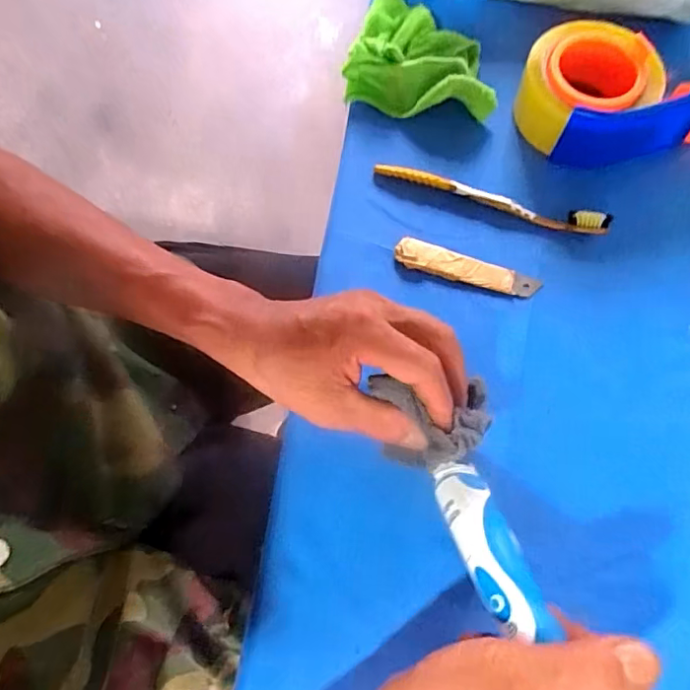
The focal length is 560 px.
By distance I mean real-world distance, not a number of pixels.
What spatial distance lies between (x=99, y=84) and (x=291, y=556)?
55.43 inches

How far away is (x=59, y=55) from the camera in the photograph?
1411mm

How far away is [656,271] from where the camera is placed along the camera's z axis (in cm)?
42.7

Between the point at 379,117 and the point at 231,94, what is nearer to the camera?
the point at 379,117

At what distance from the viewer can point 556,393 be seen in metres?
0.405

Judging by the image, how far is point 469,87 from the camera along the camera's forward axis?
1.482 ft

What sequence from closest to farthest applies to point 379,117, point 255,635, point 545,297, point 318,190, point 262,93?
point 255,635 < point 545,297 < point 379,117 < point 318,190 < point 262,93

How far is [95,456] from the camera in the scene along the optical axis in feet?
1.309

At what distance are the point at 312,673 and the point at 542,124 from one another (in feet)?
1.409

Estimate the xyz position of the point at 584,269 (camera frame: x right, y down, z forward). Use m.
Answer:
(0.181, -0.057, 0.426)

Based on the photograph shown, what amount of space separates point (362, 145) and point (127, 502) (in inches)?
13.02

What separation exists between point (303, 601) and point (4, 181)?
0.314m

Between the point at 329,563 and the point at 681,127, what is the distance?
0.423m

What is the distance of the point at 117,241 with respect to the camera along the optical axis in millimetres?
342

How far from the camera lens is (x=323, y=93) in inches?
50.88

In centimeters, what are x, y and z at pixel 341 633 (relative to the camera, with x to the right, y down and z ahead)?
(-0.2, 18.2, 35.6)

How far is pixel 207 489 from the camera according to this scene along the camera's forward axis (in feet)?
1.583

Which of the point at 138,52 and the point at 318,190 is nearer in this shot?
the point at 318,190

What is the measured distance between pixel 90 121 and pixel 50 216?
48.74 inches

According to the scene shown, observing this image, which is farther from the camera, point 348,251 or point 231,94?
point 231,94

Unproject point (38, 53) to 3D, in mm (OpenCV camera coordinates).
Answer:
(-770, -733, 1417)

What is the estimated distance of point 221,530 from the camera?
18.50 inches

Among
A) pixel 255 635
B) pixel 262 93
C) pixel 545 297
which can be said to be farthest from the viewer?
pixel 262 93
